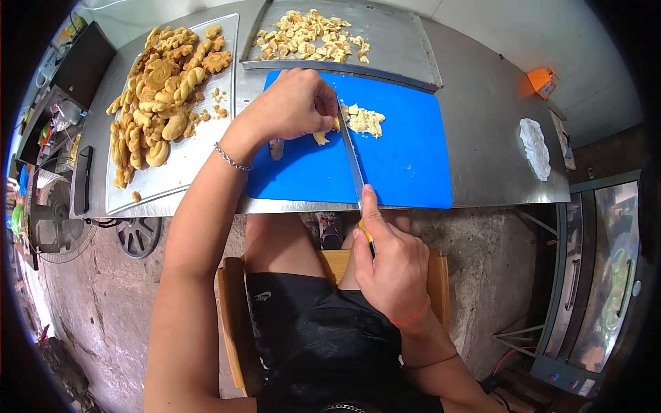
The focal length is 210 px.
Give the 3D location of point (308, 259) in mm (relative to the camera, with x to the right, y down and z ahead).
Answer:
(-56, 128, 508)

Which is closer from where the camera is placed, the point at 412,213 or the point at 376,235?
the point at 376,235

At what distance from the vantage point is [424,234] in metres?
1.194

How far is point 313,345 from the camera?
0.340m

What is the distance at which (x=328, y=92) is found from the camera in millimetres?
251

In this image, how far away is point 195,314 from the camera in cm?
19.6

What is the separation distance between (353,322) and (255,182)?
1.070 feet

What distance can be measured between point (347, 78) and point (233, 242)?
0.962 metres

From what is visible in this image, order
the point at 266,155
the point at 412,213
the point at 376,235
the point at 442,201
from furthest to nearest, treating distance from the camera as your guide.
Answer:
the point at 412,213 > the point at 442,201 > the point at 266,155 > the point at 376,235

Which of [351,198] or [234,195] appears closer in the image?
[234,195]

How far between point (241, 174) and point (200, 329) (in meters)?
0.202

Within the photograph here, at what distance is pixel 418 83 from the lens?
13.70 inches

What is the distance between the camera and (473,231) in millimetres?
1243

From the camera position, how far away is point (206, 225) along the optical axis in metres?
0.225

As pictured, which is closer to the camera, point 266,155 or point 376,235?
point 376,235

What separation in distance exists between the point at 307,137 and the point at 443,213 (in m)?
1.164

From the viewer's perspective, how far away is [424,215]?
3.869 ft

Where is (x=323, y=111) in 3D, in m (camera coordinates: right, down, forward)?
(-0.011, -0.147, 0.301)

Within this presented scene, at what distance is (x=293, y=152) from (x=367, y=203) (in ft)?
0.446

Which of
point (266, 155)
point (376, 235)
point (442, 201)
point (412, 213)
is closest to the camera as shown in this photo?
point (376, 235)

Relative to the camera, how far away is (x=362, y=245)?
260 millimetres

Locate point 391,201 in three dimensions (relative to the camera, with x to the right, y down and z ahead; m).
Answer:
(0.093, -0.009, 0.321)

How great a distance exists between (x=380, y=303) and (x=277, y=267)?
0.299 m
